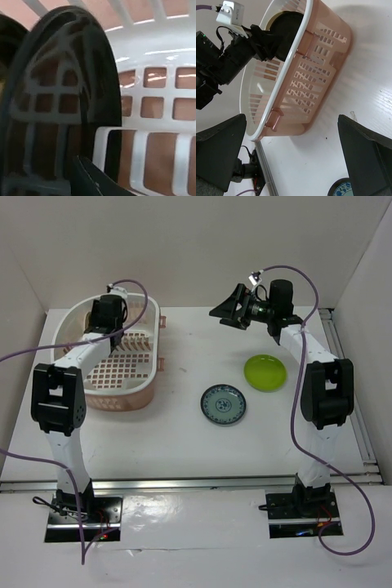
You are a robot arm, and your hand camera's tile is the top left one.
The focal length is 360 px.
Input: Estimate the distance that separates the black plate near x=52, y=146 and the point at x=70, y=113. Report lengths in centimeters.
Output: 2.3
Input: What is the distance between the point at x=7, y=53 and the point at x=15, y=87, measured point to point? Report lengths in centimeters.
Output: 8.3
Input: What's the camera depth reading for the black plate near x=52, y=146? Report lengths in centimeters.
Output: 16.7
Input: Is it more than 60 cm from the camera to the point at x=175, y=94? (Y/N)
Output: N.
